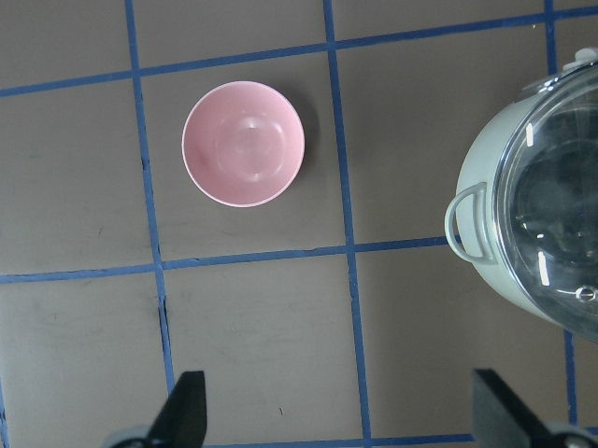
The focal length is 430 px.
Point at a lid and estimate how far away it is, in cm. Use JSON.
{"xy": [545, 195], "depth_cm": 43.7}
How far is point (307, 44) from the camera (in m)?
0.50
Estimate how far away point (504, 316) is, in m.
0.50
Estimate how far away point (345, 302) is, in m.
0.52
